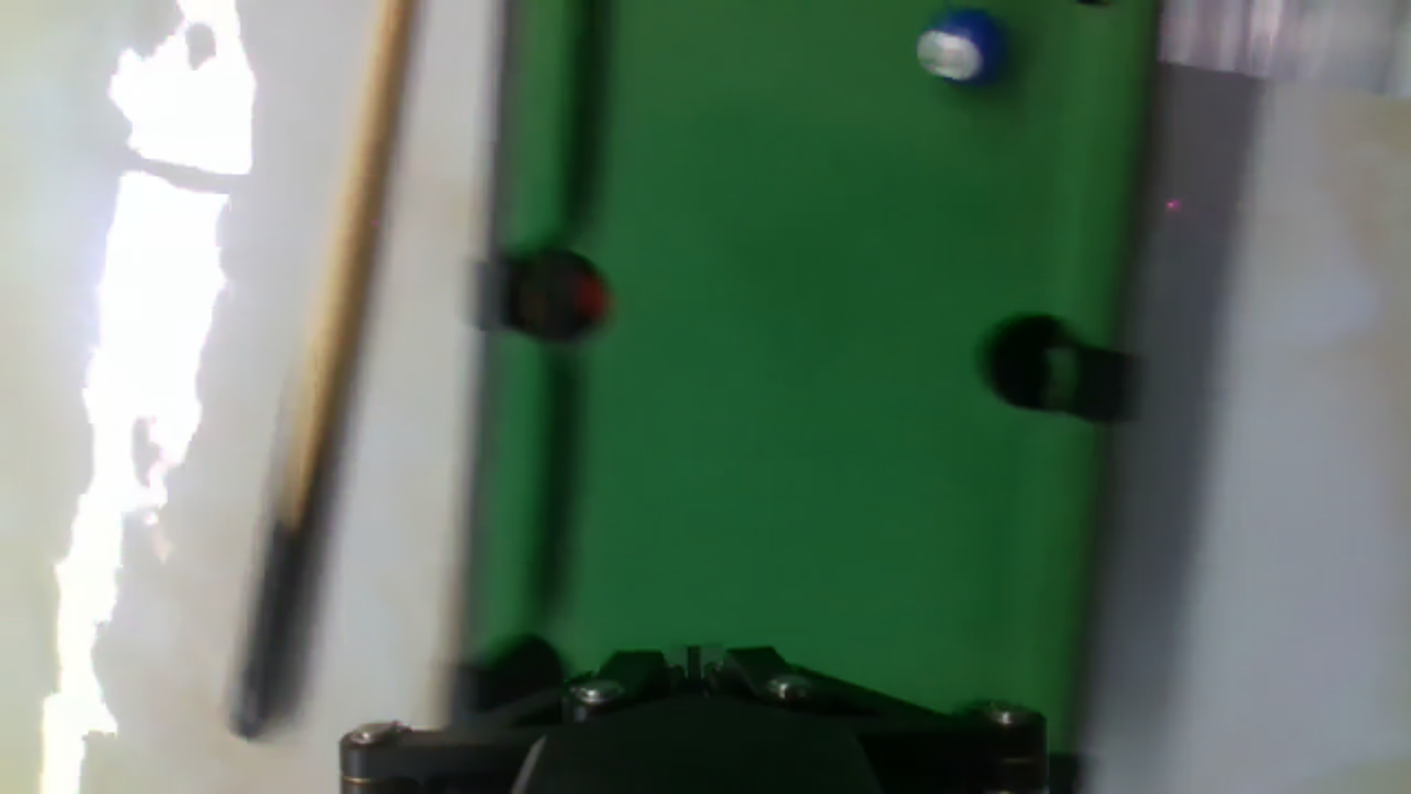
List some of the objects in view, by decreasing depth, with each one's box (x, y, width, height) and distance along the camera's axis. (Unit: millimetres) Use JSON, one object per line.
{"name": "wooden cue stick", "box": [231, 0, 190, 739], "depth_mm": 432}
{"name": "green mini pool table", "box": [467, 0, 690, 750], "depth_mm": 361}
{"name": "blue billiard ball", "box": [917, 9, 88, 75], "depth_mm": 345}

